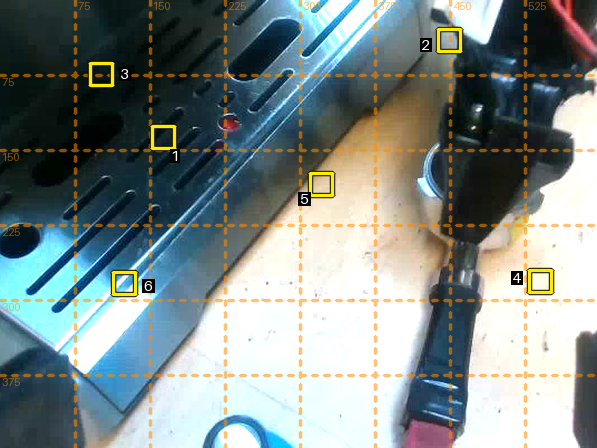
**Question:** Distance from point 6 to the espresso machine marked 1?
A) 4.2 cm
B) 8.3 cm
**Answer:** B)

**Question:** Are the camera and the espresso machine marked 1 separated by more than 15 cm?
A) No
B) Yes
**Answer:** B)

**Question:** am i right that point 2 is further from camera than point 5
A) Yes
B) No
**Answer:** A)

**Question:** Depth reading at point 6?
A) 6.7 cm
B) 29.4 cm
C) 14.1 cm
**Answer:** B)

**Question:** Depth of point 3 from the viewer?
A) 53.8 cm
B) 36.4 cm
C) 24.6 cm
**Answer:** B)

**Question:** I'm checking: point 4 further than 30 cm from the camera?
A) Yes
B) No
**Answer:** A)

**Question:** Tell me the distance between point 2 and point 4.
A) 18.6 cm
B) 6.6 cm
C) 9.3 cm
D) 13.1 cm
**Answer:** A)

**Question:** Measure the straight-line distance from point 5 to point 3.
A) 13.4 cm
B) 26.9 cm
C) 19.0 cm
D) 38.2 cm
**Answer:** A)

